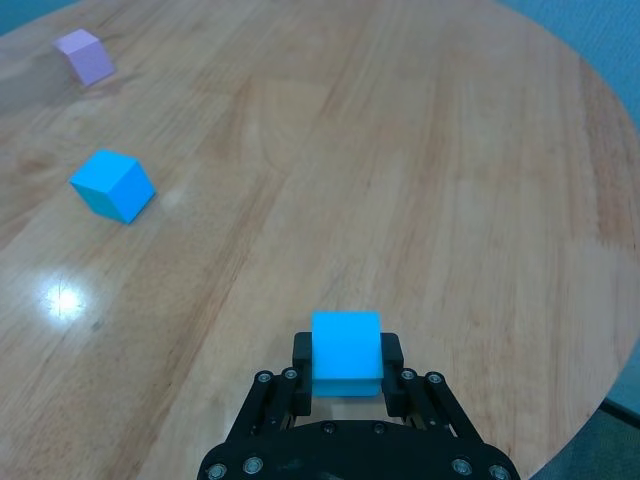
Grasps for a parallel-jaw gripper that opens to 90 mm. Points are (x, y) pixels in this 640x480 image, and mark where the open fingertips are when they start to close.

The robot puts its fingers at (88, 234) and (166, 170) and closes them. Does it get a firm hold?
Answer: Yes

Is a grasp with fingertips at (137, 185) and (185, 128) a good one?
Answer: No

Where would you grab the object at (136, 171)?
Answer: [[79, 229], [157, 165]]

